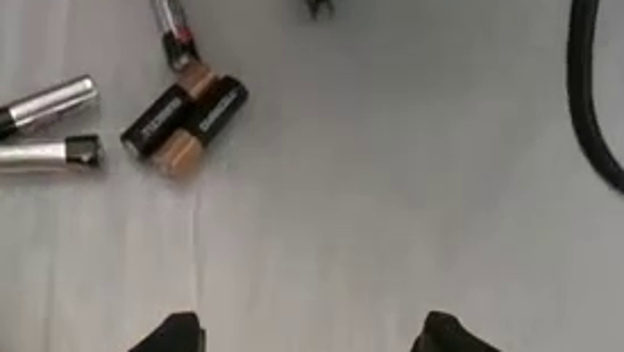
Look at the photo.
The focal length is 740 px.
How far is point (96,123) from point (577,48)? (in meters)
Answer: 0.209 m.
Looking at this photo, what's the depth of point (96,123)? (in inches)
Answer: 12.1 in.
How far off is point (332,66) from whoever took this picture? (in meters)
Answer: 0.330 m.
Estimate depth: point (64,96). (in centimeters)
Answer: 29.9 cm.
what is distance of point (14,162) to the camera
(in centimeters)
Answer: 28.5 cm.
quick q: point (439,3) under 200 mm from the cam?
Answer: No.
